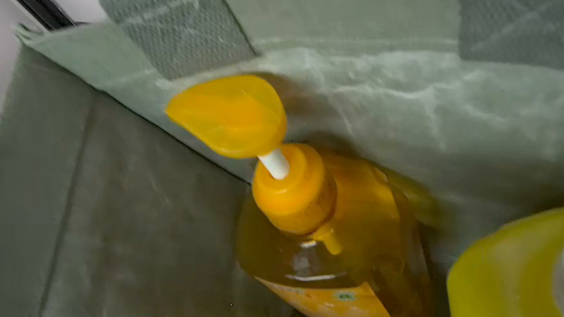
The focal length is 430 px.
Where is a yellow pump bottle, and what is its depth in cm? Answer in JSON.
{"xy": [329, 238], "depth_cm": 20.7}
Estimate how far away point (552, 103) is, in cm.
14.1
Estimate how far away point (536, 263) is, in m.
0.153
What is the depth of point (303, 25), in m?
0.136
